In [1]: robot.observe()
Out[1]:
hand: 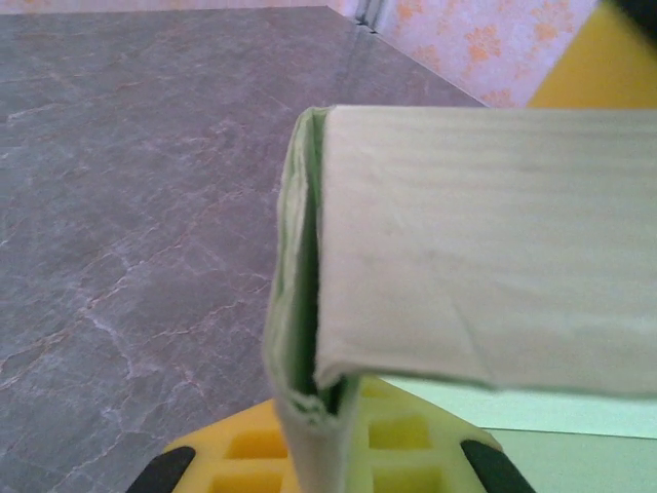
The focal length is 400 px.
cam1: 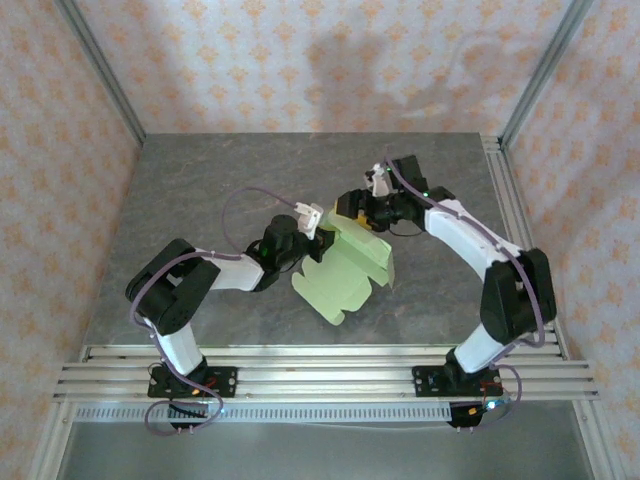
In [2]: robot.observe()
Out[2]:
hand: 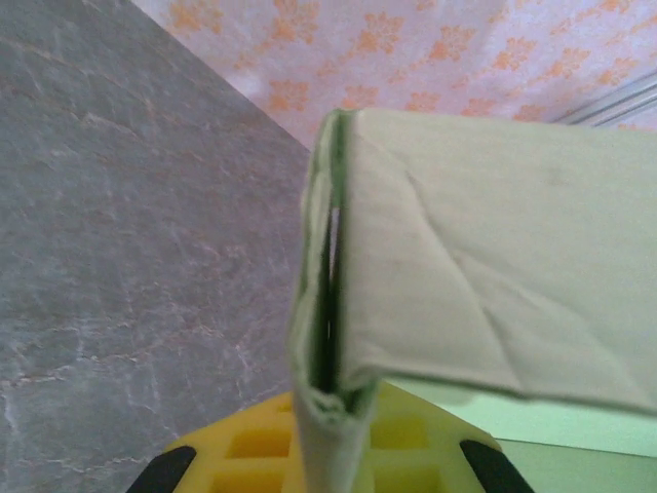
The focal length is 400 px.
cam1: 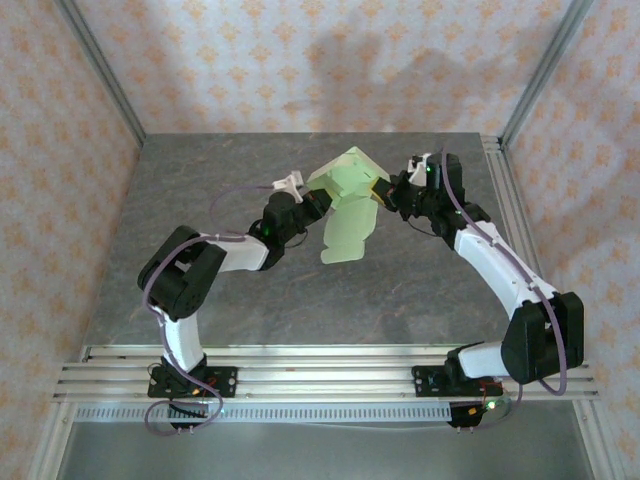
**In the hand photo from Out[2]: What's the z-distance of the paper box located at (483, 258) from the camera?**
Approximately 5 cm.

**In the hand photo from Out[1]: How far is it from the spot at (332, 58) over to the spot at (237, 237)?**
Approximately 33 cm.

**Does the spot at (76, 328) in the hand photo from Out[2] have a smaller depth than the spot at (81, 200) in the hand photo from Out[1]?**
Yes.

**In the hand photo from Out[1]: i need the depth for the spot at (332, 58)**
Approximately 48 cm.

